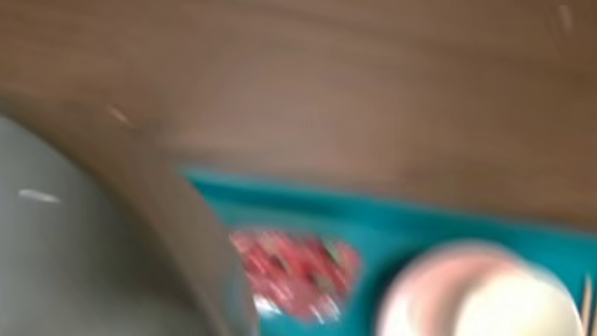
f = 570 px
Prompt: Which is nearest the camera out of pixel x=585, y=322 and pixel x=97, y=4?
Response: Pixel x=97, y=4.

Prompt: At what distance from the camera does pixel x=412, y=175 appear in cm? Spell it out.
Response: Forty centimetres.

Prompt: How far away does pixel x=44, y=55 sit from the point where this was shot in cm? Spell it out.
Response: Thirty-five centimetres.

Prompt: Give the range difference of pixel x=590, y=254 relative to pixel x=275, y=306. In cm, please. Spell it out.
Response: Seven centimetres.

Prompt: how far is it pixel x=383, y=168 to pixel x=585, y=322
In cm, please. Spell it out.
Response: Nineteen centimetres.

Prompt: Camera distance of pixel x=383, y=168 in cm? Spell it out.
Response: Forty centimetres.

